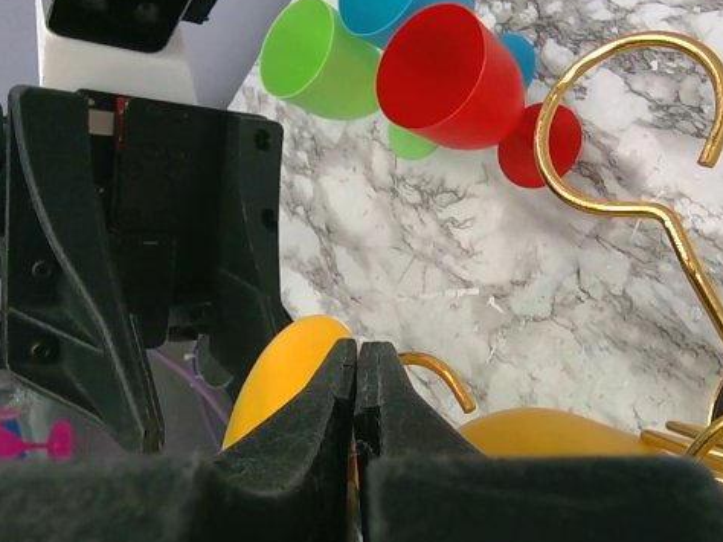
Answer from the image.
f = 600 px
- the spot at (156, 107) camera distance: 225 mm
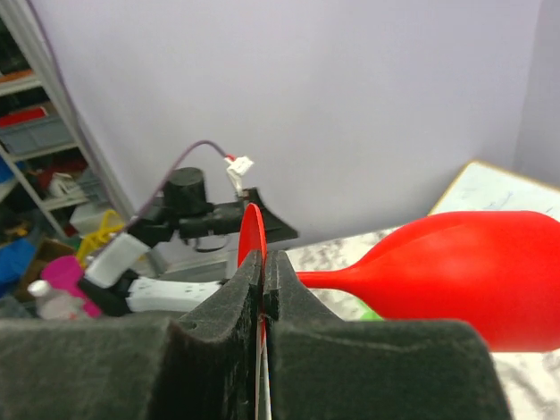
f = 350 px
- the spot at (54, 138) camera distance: 2114 mm
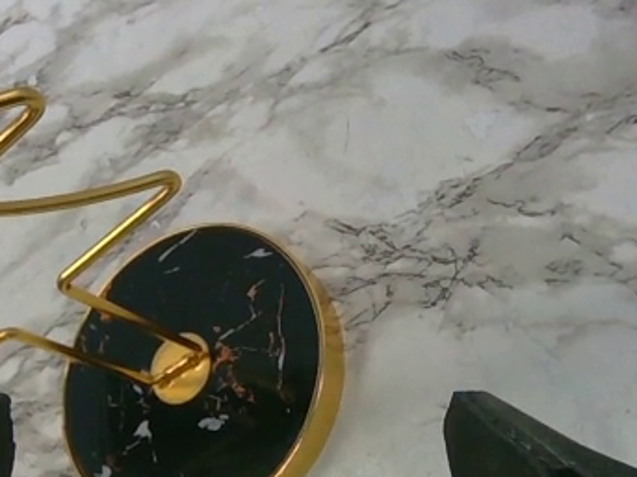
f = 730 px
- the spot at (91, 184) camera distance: 461 mm
